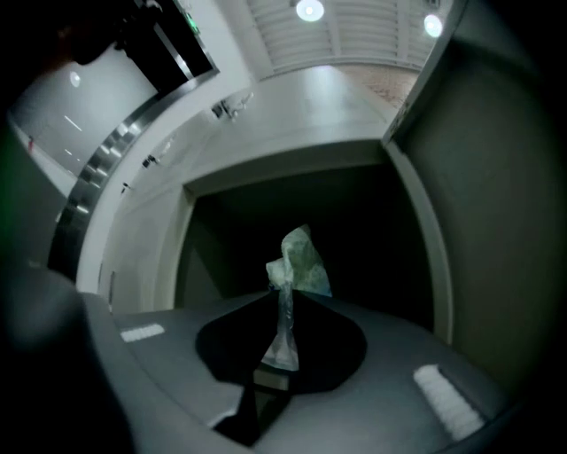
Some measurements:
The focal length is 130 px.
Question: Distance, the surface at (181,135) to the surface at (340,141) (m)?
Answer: 0.447 m or so.

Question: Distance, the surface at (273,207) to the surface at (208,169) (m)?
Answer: 0.090 m or so.

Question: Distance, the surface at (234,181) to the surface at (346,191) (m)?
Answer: 0.121 m or so.

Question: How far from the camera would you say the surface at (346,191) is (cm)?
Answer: 13.6 cm.

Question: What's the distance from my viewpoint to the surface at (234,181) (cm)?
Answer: About 13.2 cm from the camera.

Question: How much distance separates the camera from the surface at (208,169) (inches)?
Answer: Maybe 5.1 in.

